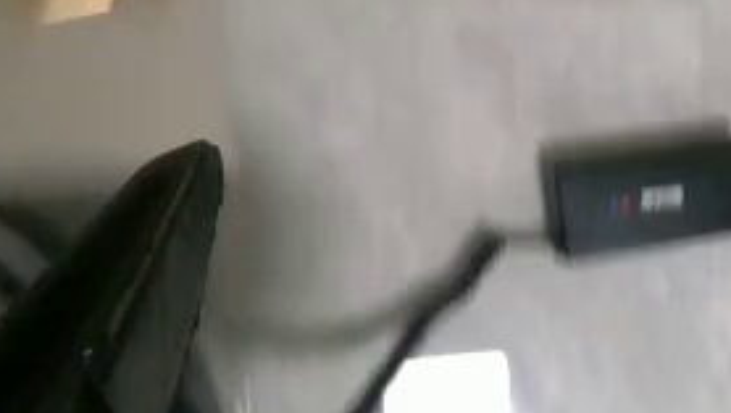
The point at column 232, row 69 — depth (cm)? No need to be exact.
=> ~81 cm
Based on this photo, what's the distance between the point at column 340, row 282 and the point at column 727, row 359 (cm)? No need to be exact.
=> ~40 cm
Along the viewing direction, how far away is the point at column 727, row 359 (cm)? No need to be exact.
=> ~85 cm
